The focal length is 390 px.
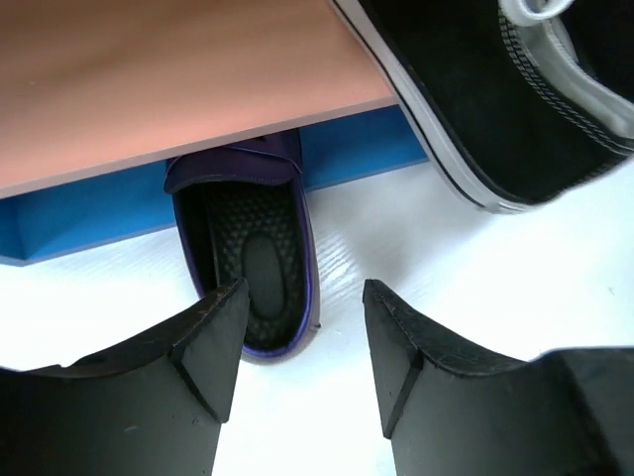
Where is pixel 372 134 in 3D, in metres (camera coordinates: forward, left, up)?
(0.347, -0.048, 0.098)

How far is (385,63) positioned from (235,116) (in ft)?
0.270

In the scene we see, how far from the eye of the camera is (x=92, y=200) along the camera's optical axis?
1.042 ft

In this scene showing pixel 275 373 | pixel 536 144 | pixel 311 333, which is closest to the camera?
pixel 536 144

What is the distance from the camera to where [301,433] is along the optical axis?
30.8 cm

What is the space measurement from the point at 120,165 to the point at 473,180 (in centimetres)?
17.5

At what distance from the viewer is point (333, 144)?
0.342 meters

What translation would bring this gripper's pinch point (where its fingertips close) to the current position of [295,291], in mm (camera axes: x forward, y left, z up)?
(135, 12, -19)

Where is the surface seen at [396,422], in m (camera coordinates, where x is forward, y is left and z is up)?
(0.085, -0.017, -0.039)

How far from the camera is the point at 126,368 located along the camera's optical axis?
0.213 ft

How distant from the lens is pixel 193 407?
8.5 cm

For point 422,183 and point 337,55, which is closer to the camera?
point 337,55

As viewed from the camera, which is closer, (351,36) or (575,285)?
(351,36)

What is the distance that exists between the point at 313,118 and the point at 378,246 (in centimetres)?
15.7

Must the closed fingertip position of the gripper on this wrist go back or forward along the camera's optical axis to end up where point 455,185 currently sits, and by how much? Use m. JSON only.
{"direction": "forward", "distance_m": 0.038}

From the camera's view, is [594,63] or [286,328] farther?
[286,328]

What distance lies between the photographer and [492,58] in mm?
150

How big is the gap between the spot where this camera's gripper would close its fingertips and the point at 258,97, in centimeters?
11.3

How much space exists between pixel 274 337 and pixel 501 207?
0.174m

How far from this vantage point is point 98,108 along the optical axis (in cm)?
19.8

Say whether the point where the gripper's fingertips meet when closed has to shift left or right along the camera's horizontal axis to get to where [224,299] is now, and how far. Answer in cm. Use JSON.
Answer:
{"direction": "left", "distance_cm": 2.3}

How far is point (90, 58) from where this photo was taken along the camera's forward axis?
0.664 feet

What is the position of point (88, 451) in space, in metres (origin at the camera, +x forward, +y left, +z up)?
(0.053, 0.032, -0.029)

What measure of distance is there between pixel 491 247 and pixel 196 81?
0.910 feet

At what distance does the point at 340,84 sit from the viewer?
21.1cm

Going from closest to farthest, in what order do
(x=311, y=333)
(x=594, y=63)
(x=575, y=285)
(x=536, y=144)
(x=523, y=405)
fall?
(x=523, y=405) → (x=536, y=144) → (x=594, y=63) → (x=311, y=333) → (x=575, y=285)

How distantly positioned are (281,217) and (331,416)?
0.165 m
